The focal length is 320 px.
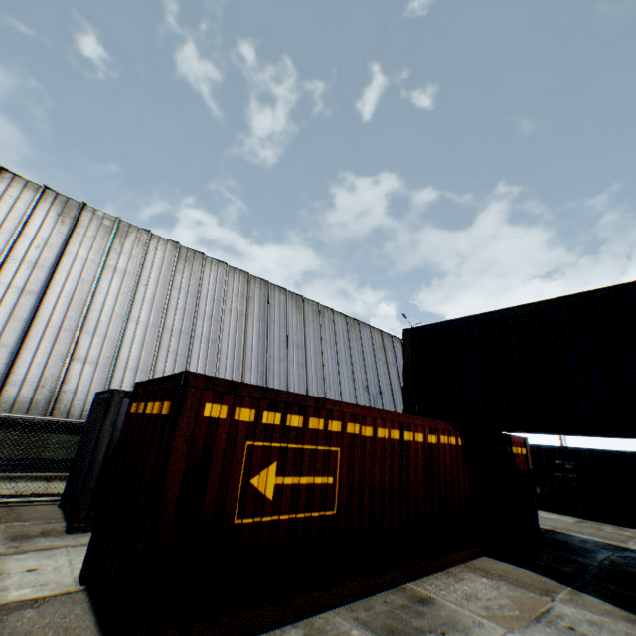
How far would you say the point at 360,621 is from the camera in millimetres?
4477

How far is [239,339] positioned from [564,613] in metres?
15.1

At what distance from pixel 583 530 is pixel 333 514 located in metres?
12.7

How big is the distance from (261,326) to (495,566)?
1464cm

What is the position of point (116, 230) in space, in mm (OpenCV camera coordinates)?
(-9616, -4202, 15195)

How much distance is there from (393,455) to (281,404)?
2.95 m

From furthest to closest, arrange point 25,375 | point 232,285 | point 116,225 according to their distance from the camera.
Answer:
point 232,285 → point 116,225 → point 25,375

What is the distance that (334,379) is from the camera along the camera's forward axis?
2108cm

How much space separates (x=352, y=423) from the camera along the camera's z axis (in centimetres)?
589

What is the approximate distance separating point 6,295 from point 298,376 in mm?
13316

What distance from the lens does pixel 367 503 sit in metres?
5.70

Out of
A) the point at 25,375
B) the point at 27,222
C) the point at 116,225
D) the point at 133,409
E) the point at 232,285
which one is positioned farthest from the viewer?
the point at 232,285

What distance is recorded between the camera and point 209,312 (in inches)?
659

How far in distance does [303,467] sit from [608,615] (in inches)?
229

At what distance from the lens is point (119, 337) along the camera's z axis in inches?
524

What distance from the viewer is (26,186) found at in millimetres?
13320

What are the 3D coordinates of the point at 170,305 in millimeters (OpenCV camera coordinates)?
(-7160, -603, 15430)

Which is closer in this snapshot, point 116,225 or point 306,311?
point 116,225

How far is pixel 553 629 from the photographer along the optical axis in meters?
4.76

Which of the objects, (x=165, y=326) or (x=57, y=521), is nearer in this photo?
(x=57, y=521)

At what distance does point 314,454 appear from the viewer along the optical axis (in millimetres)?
5188

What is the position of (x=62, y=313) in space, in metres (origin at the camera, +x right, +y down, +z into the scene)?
(-9.88, -0.17, 12.28)

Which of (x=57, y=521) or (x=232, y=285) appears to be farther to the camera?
(x=232, y=285)
